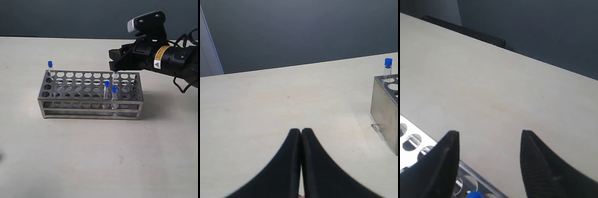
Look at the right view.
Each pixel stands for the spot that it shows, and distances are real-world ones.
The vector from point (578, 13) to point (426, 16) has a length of 87 centimeters.
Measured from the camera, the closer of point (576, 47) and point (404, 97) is point (404, 97).
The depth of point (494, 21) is 89 centimeters.
